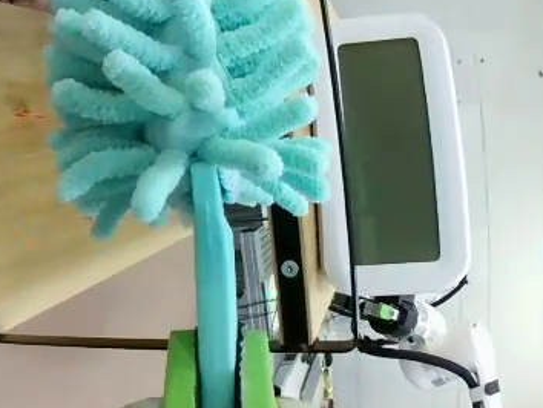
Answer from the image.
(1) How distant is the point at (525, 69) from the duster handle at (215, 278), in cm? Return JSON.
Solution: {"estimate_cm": 335.8}
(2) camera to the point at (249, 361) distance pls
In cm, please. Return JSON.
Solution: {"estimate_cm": 13.1}
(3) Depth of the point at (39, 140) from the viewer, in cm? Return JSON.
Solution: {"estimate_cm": 33.7}
